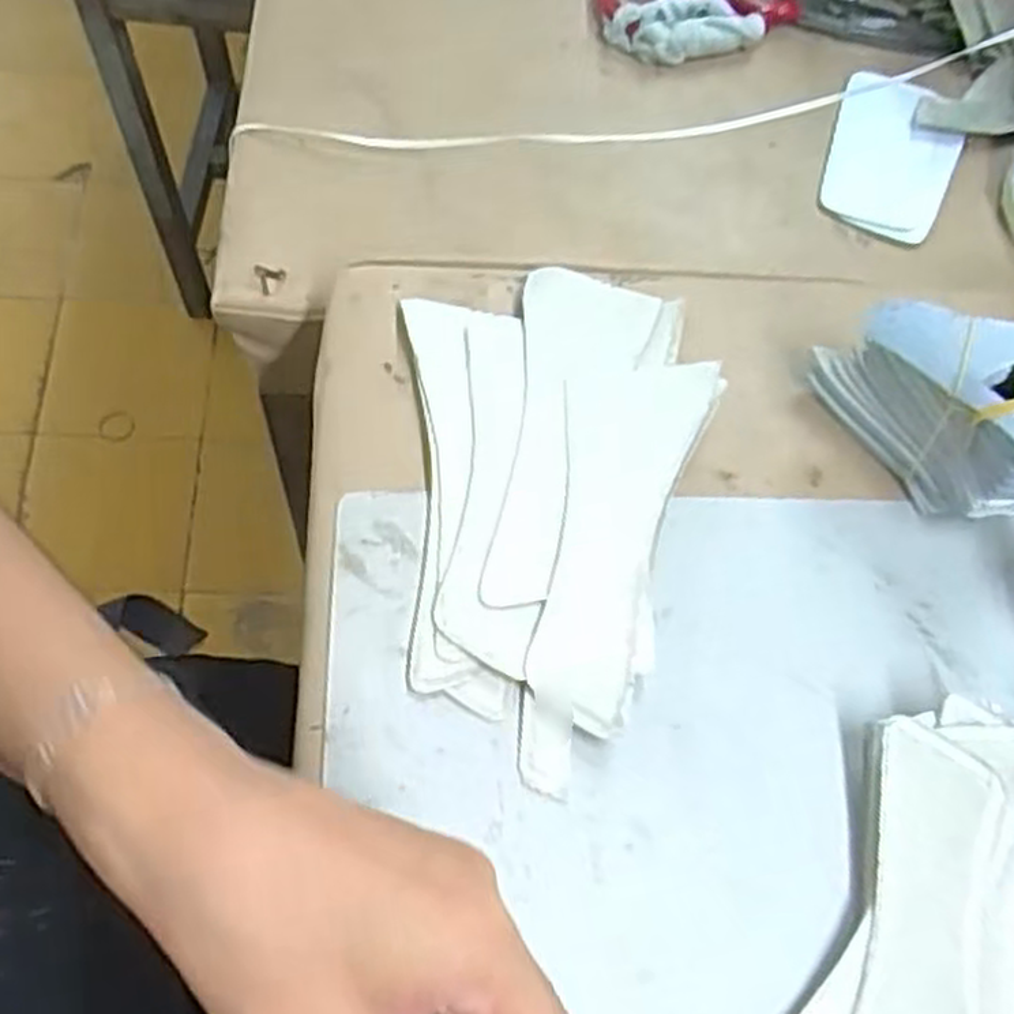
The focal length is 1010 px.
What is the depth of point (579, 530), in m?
0.390
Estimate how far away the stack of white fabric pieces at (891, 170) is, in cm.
54.1
